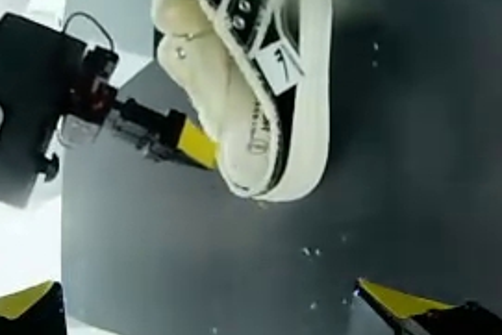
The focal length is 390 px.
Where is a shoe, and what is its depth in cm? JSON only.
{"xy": [247, 28], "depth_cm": 26.4}
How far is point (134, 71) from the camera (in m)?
0.567
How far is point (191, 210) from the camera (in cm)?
41.6
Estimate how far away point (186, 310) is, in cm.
39.8
